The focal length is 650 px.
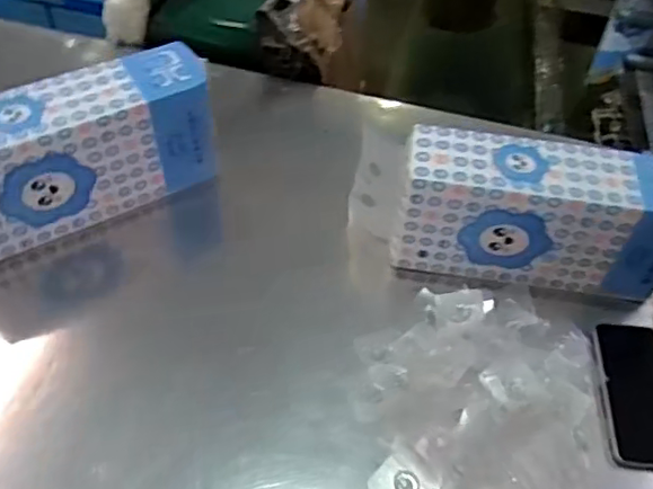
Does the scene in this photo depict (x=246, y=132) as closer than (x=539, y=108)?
Yes

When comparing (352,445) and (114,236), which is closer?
(352,445)

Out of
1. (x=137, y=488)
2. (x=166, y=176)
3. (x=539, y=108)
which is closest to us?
(x=137, y=488)

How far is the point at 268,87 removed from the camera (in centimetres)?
105.0

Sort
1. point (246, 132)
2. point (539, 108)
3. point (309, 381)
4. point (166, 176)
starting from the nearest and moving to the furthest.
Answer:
point (309, 381)
point (166, 176)
point (246, 132)
point (539, 108)

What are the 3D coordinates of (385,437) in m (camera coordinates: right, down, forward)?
(0.060, 0.193, 0.658)

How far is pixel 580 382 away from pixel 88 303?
607 millimetres

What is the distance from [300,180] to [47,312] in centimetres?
43.5

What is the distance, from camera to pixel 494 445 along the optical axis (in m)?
0.64

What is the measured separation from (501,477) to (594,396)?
0.478 ft

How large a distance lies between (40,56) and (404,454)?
0.93 m

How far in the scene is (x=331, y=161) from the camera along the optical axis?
107.2 cm

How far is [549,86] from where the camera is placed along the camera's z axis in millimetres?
2068

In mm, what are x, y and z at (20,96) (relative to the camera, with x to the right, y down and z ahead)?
(-337, -165, 743)

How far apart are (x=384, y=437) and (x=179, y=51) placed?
1.674ft

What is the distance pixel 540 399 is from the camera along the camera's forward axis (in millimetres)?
663

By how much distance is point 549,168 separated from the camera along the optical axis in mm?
701

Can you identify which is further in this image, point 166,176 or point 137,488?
point 166,176

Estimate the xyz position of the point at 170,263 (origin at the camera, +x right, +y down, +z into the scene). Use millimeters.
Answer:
(-207, 25, 892)

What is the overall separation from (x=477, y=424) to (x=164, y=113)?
1.601ft

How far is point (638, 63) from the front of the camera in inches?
84.85

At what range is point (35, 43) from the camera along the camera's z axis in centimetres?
114.9

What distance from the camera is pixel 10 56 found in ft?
3.69
